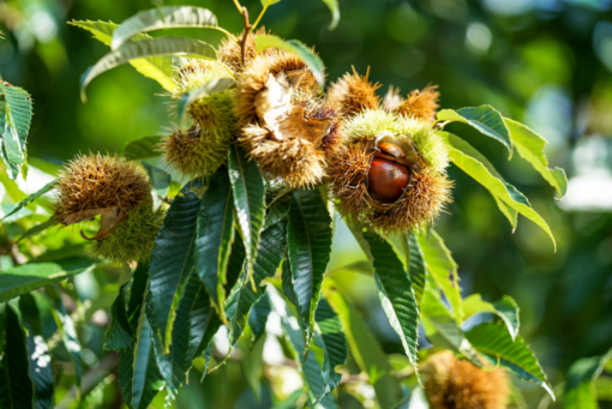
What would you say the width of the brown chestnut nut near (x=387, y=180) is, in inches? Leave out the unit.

1.0

